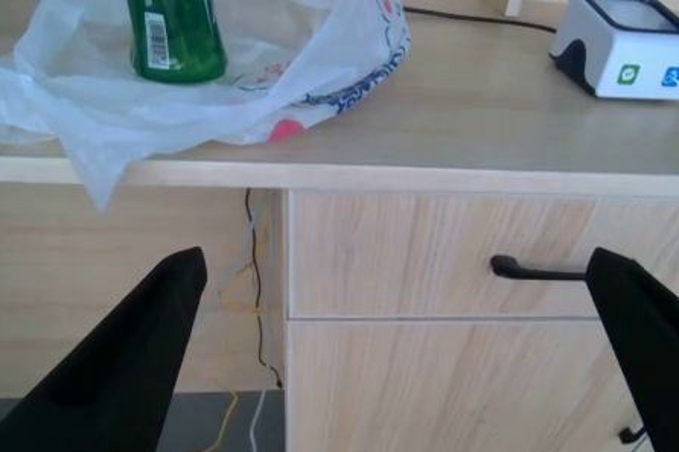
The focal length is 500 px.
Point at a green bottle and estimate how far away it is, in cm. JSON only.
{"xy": [175, 52], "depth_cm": 33.6}
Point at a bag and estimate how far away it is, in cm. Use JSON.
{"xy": [314, 50], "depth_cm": 31.9}
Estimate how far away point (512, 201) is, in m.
0.354
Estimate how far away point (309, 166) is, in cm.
31.5
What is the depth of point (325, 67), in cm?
33.0
